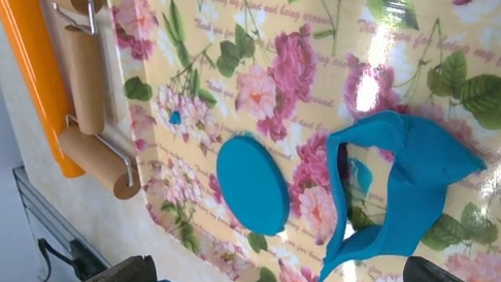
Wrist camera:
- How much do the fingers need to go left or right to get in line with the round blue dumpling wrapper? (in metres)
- 0.021 m left
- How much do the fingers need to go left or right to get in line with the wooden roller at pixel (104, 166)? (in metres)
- 0.159 m left
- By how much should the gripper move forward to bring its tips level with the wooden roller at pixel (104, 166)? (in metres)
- Around 0.198 m
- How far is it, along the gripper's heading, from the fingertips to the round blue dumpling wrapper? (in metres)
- Around 0.110 m
